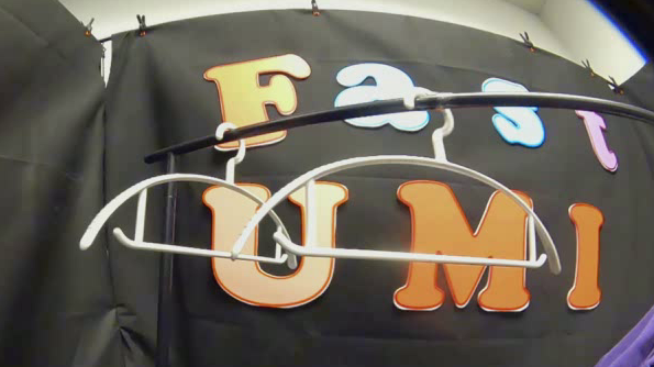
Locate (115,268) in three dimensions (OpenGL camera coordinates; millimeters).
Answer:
(-577, -255, -813)

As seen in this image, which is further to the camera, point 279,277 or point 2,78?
point 279,277

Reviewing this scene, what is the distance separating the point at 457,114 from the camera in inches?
36.03

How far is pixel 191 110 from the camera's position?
3.108 feet

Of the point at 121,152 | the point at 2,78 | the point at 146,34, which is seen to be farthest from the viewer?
the point at 146,34

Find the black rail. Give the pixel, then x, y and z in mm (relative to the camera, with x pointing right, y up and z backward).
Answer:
[421,103], at (107, 100, -364)

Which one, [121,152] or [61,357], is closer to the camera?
[61,357]

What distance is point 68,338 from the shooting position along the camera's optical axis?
56.0 centimetres

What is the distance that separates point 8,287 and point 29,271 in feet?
0.251

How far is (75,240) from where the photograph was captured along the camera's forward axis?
0.689 meters

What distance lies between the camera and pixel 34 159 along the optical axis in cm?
57.2

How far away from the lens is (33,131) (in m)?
0.579

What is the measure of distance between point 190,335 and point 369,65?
3.259 ft

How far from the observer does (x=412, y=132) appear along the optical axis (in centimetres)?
89.7

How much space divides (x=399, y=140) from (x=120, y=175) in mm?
779

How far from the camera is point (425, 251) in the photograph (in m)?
0.786

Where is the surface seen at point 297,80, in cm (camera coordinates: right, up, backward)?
(-5.9, 33.0, -96.7)

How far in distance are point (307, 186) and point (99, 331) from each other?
809 millimetres
